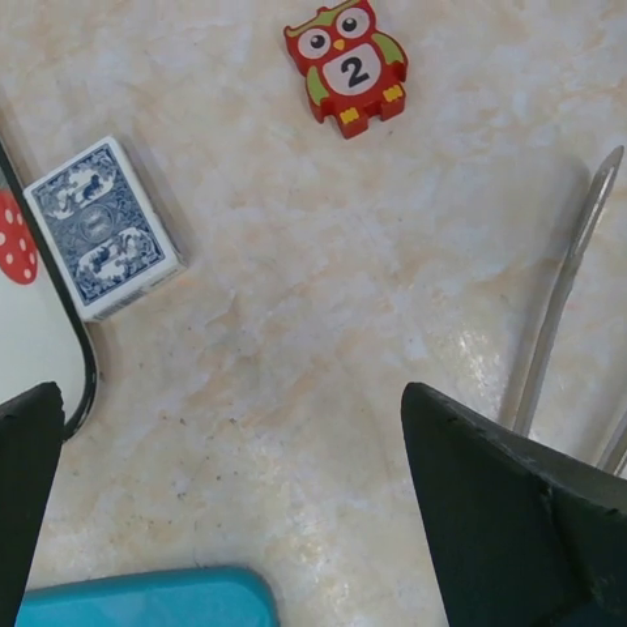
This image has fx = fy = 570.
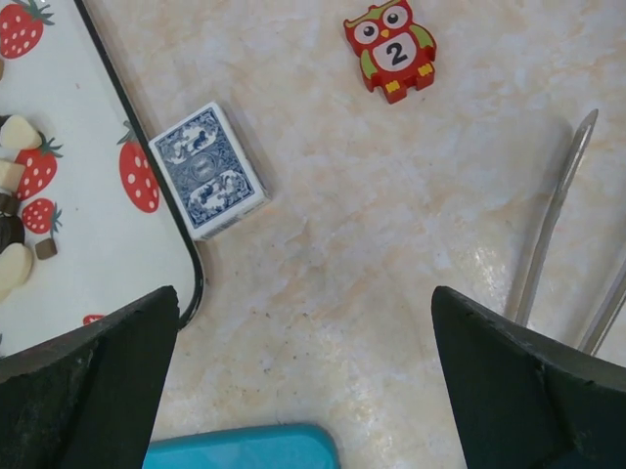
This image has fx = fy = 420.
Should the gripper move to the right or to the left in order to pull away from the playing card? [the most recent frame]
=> right
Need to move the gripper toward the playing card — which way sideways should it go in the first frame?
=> left
